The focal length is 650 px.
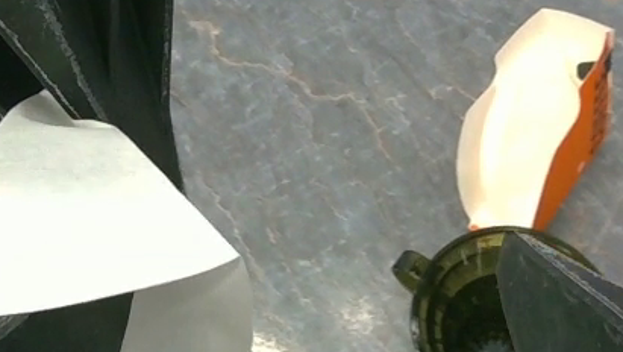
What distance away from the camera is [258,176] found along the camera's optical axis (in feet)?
1.927

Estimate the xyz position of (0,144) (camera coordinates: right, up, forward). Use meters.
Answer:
(-0.069, 0.007, 0.146)

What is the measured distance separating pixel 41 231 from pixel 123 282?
0.023 metres

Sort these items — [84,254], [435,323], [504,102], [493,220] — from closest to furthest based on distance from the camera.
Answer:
1. [84,254]
2. [435,323]
3. [504,102]
4. [493,220]

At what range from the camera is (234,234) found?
1.858ft

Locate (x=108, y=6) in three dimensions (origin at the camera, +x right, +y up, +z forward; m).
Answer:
(-0.052, 0.044, 0.169)

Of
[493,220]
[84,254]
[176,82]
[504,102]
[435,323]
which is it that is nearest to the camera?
[84,254]

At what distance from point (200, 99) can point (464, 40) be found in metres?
0.259

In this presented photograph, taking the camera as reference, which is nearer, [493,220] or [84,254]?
[84,254]

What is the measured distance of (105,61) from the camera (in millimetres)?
167

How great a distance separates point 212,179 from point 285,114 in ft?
0.298

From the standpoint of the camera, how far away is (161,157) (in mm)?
179

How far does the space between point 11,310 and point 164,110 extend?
0.311 ft

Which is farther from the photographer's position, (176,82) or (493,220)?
(176,82)

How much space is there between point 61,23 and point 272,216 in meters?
0.426

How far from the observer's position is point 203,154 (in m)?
0.607

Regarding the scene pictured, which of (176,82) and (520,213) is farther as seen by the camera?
(176,82)

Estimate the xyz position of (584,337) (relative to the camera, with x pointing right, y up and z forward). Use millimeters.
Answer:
(43, -25, 101)

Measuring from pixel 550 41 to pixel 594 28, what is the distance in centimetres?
3.1

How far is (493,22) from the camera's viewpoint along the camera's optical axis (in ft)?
2.044

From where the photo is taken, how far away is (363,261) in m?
0.537

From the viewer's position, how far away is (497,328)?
40.2 cm

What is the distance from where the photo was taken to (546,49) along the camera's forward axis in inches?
18.44
